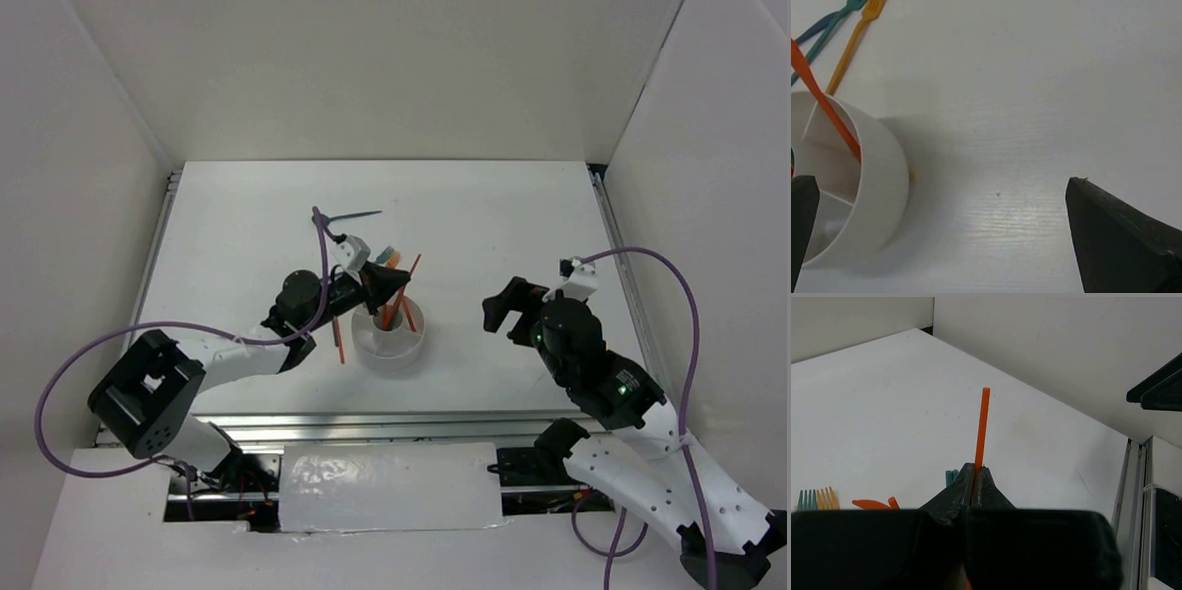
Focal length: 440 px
Input: For alignment with the orange knife at column 814, row 91, what lateral step should the arm take (centimeters)? Format: JSON Count right as positive.
Output: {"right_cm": -11.2}
Input: What left-right shift would put the TCP in line with the orange fork at column 859, row 29 (centimeters)? Format: JSON Count right as positive.
Output: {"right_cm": -10.4}
Input: Work out how far the gripper fingertips are from the holder at column 882, row 185. I need it in centimeters. Format: JSON
Output: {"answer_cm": 20.0}
Input: Quick sanity check: is the teal fork at column 829, row 23 closer than 20 centimetres to the end effector tips? Format: JSON
Output: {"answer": false}
Input: How far ahead of your fingertips is the orange fork at column 859, row 29, counting only the way the gripper faces (centimeters)? Format: JSON
Output: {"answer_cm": 31.4}
